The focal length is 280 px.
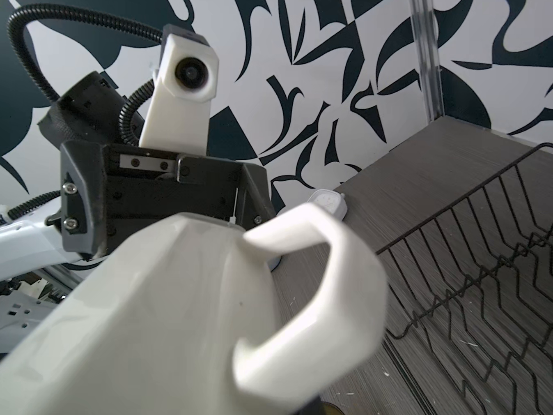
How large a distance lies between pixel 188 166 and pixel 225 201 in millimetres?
38

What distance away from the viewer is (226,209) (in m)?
0.224

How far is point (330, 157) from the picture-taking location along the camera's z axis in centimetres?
75.6

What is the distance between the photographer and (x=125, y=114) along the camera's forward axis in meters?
0.228

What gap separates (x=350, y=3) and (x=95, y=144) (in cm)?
62.4

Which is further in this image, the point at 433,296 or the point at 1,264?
the point at 433,296

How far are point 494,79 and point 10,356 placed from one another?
76.6 cm

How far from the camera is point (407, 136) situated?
2.590ft

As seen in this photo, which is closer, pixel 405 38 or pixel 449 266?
pixel 449 266

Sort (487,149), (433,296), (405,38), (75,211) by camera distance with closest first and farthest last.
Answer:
(75,211)
(433,296)
(487,149)
(405,38)

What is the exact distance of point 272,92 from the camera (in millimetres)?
633

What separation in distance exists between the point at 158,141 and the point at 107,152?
0.113 ft

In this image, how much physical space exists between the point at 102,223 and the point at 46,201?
7.45 inches

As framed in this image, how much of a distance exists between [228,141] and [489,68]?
1.880ft

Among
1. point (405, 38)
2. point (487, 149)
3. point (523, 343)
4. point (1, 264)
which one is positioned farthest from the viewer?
point (405, 38)

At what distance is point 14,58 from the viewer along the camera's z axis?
0.488 meters

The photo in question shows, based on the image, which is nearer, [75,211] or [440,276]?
[75,211]

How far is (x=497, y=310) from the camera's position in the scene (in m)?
0.366

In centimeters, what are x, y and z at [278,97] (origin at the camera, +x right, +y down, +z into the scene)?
(0.4, -23.9, 64.2)

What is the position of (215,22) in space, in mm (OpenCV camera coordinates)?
(-118, -338, 544)

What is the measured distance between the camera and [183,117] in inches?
8.14

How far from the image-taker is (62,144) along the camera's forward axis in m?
0.163

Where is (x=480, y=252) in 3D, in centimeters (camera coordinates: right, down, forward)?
(32.5, 6.7, 43.1)
